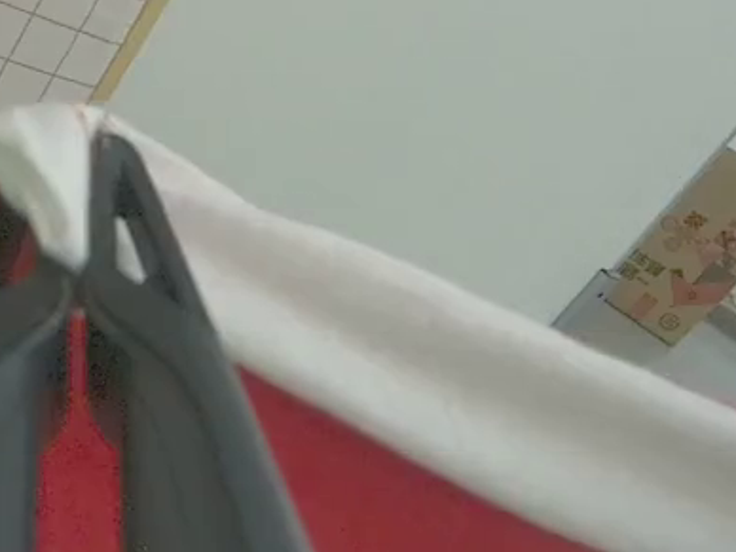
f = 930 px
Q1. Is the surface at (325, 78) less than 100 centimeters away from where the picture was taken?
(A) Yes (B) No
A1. (B)

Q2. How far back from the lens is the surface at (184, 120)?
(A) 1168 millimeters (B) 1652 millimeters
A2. (A)

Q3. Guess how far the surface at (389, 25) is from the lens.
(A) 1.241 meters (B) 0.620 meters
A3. (A)

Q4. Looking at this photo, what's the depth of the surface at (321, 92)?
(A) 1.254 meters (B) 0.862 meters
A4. (A)

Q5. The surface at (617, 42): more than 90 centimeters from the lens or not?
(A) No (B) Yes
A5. (B)

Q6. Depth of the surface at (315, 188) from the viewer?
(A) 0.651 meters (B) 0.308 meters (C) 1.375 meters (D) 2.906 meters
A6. (C)

